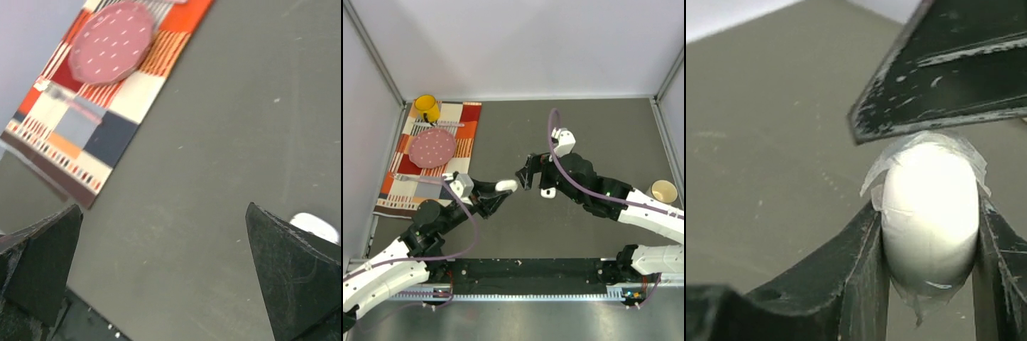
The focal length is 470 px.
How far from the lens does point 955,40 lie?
153 mm

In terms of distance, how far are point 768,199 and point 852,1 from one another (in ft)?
2.055

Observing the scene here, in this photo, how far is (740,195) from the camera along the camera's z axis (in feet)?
1.714

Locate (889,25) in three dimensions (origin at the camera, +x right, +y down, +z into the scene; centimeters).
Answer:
(6.1, -26.9, 85.4)

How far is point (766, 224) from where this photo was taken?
1.619 ft

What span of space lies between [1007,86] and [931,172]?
6.0cm

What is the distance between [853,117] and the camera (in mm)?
172

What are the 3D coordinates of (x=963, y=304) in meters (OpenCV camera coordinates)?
(0.099, 0.125, 0.430)

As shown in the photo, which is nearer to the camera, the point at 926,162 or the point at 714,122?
the point at 926,162

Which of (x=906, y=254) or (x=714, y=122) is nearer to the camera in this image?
(x=906, y=254)

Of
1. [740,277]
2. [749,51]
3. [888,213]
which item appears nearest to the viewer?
[888,213]

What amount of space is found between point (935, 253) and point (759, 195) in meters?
0.434

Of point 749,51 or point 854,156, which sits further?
point 749,51

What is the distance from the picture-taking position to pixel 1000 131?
0.629m

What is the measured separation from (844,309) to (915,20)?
0.112m

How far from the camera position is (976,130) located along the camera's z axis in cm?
62.9

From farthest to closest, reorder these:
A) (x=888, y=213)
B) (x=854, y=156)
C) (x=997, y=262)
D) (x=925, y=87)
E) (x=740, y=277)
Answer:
(x=854, y=156) > (x=740, y=277) > (x=925, y=87) > (x=888, y=213) > (x=997, y=262)

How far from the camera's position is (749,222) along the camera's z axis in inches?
19.52

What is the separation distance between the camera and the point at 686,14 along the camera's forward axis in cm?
76.5

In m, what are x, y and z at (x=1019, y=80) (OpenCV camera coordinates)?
(0.055, -0.031, 0.151)

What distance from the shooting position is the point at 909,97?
0.538 feet

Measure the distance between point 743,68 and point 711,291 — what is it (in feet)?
2.327

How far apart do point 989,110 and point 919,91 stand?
0.084ft
